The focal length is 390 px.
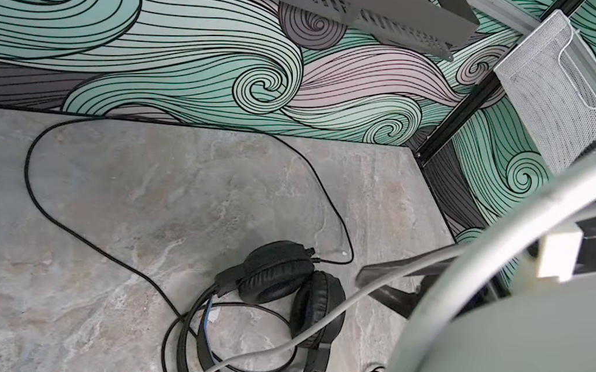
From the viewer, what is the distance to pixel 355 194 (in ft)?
2.628

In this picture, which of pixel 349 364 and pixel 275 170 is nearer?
pixel 349 364

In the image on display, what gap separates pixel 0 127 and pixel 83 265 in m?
0.204

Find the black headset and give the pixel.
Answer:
(280, 285)

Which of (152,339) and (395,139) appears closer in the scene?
(152,339)

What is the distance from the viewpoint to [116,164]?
63.0 centimetres

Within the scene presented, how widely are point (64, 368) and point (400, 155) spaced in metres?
0.732

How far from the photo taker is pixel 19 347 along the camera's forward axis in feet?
1.538

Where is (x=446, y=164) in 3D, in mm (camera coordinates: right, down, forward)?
(390, -51, 967)

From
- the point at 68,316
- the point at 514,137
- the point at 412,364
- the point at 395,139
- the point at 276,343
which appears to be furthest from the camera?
the point at 395,139

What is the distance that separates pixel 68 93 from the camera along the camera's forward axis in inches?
25.55

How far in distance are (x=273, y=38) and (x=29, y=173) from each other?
1.200 feet

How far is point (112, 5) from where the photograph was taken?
0.568m

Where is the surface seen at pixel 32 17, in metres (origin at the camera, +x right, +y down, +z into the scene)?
(-0.302, -0.185, 0.560)

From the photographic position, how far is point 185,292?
0.562 meters

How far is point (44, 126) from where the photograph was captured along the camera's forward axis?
62.1 centimetres

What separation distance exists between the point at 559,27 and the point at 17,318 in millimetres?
870

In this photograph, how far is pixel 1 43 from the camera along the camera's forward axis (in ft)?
1.885

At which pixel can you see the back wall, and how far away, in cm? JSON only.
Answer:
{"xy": [197, 80], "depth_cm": 68.9}
